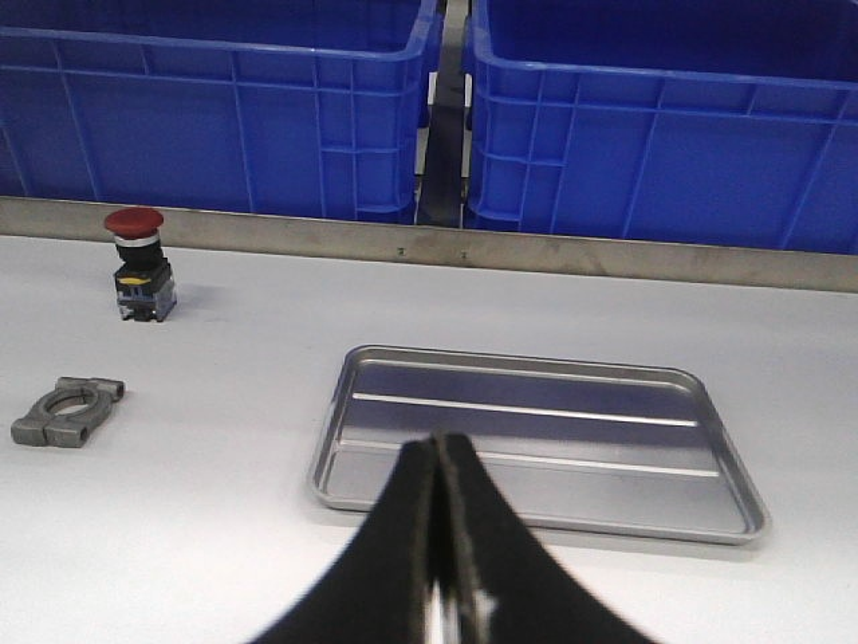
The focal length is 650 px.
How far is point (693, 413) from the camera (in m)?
0.409
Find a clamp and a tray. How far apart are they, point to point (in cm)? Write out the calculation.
Clamp: pixel (46, 425), depth ≈ 35.5 cm
Tray: pixel (594, 448), depth ≈ 37.7 cm
Gap in the image plane ≈ 30.0 cm
Depth gap = 37.7 − 35.5 = 2.2 cm
Total distance = √(gap in the image plane² + depth gap²) = √(30.0² + 2.2²) = 30.1 cm
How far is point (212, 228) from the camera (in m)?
0.568
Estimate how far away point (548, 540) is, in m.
0.321
